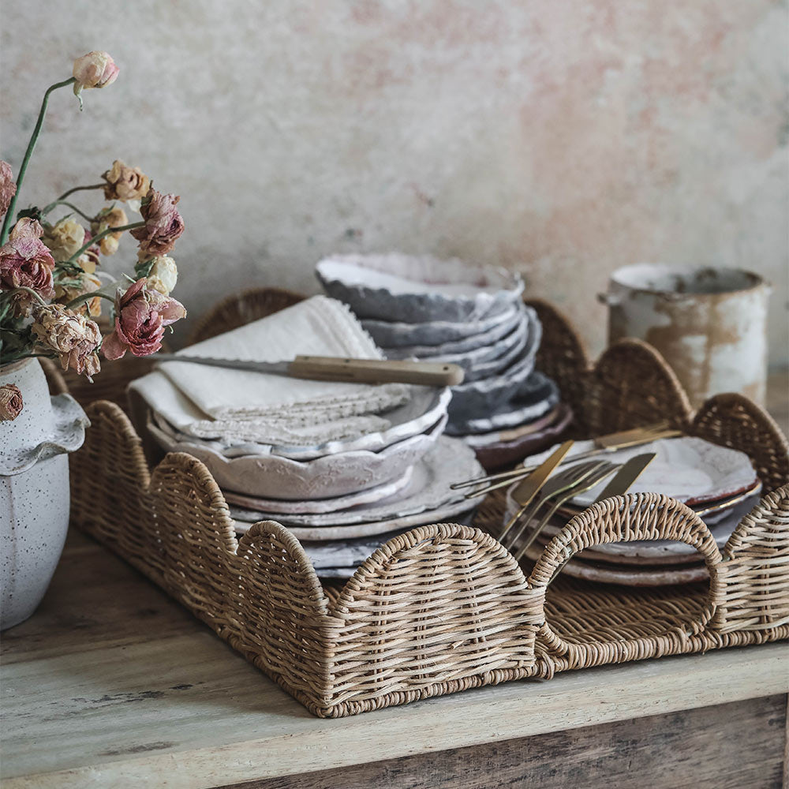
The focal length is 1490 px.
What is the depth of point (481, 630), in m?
0.935
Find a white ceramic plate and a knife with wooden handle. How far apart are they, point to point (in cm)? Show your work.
White ceramic plate: pixel (307, 471), depth ≈ 100.2 cm
Knife with wooden handle: pixel (339, 370), depth ≈ 109.9 cm
Gap across the image ≈ 7.2 cm
Depth gap = 109.9 − 100.2 = 9.7 cm
Straight-line distance = √(gap across the image² + depth gap²) = √(7.2² + 9.7²) = 12.1 cm
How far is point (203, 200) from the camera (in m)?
1.309
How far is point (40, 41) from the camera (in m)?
1.220
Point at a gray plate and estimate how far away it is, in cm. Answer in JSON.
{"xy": [418, 286], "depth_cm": 129.8}
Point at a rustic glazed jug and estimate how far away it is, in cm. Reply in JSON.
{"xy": [697, 323], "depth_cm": 128.3}
